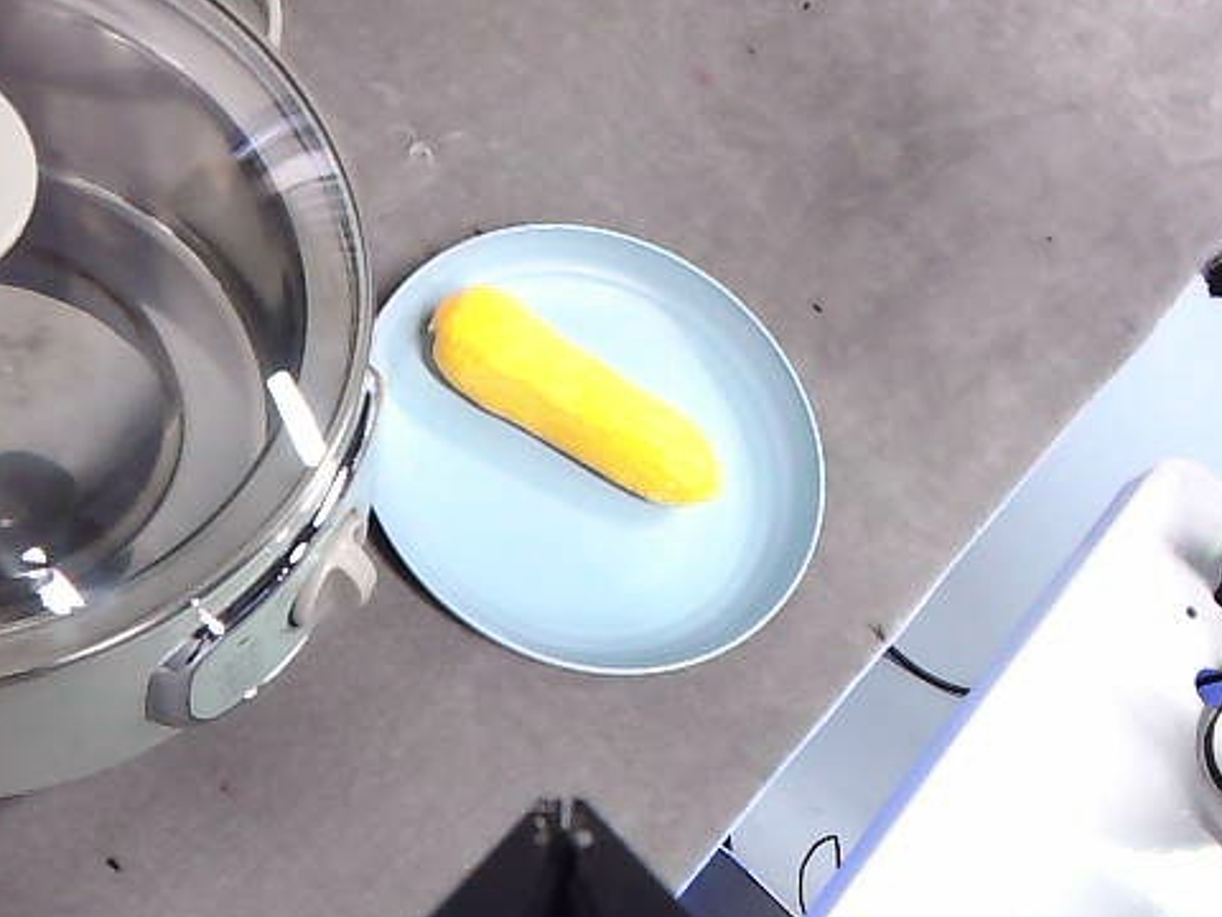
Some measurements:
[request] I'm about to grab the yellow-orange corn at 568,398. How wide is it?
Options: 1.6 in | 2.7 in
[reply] 1.6 in
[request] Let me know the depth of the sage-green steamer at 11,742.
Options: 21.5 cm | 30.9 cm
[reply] 30.9 cm
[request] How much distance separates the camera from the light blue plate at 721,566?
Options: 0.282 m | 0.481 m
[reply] 0.481 m
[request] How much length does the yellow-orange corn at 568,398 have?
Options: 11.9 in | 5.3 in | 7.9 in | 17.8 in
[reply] 5.3 in
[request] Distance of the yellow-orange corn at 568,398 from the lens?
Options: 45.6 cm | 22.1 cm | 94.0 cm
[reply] 45.6 cm
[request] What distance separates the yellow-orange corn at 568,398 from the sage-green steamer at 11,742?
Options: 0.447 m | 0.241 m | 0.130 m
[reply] 0.241 m
